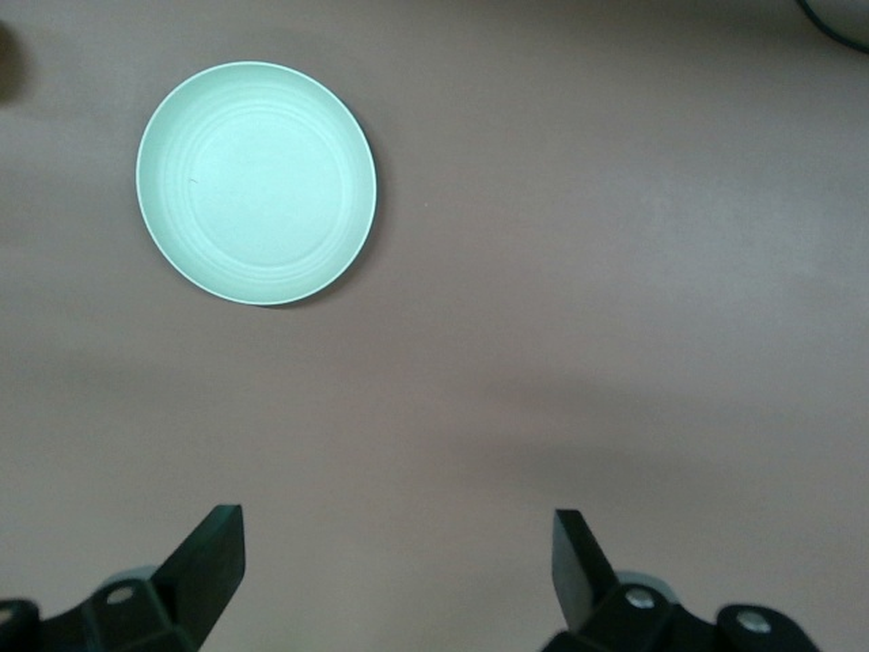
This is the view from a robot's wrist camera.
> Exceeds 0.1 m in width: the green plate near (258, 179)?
Yes.
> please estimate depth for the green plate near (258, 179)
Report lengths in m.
0.52 m.
